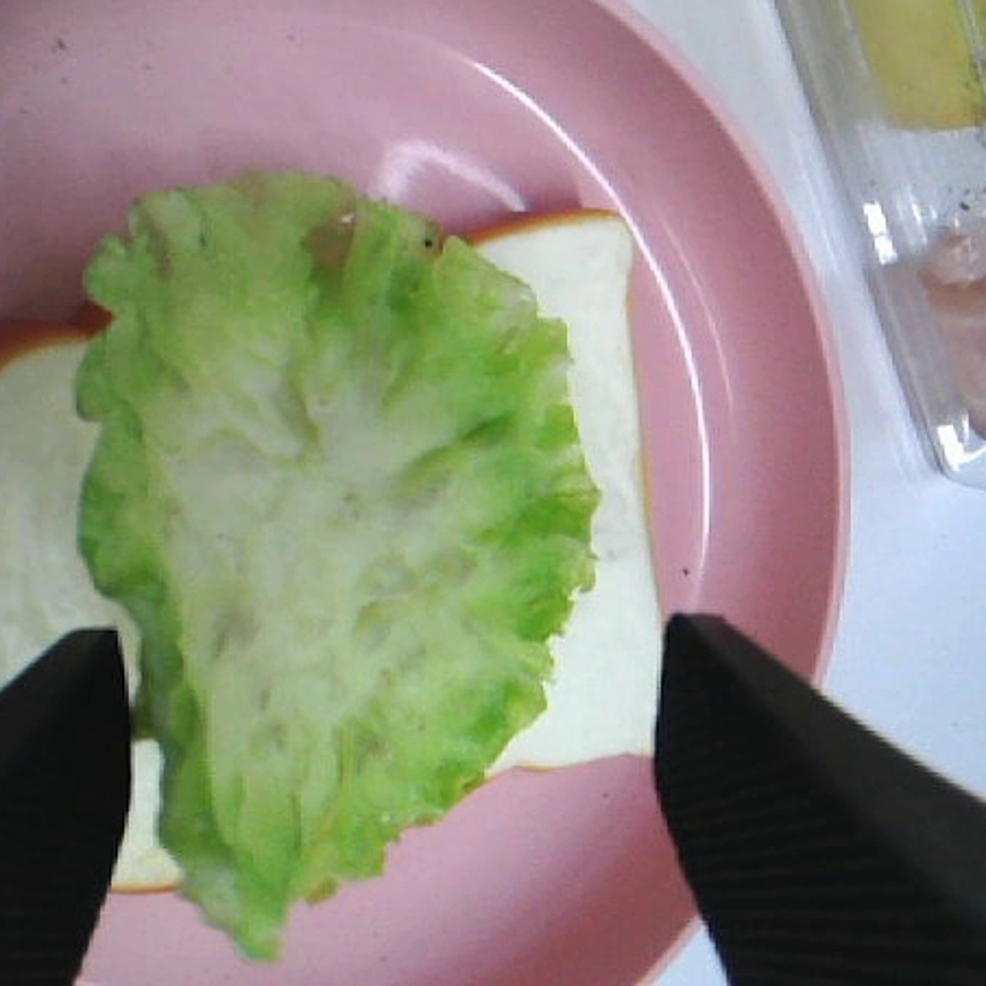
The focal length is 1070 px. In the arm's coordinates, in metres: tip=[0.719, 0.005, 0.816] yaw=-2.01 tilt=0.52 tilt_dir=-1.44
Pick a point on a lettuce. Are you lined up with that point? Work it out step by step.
Lettuce: pixel (339, 496)
Where the gripper would land: (193, 558)
Error right in the image: about 0.017 m
Error up in the image: about 0.013 m
Image right, in the arm's axes = (cos(yaw), sin(yaw)) = (cos(-2.01), sin(-2.01)) = (-0.425, -0.905)
Image up, in the arm's axes = (-sin(yaw), cos(yaw)) = (0.905, -0.425)
Move = error right * image right + error up * image up = 0.017 * (-0.425, -0.905) + 0.013 * (0.905, -0.425) = (0.005, -0.021) m
Target = tip + move = (0.719, 0.005) + (0.005, -0.021) = (0.724, -0.016) m
Distance to move = sqrt(0.005^2 + (-0.021)^2) = 0.022 m
Lined up (within 0.02 m)? 0.022 >= 0.02, so no
